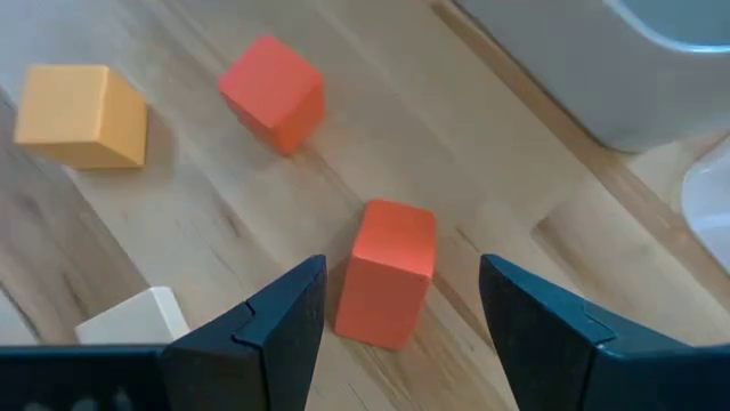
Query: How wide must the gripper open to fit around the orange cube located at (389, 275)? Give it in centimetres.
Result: Looks like 3 centimetres.
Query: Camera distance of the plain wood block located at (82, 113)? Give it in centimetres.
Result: Roughly 13 centimetres.
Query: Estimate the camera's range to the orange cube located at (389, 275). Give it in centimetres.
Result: That's 13 centimetres.
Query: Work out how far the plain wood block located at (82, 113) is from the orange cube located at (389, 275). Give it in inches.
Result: Close to 5 inches.
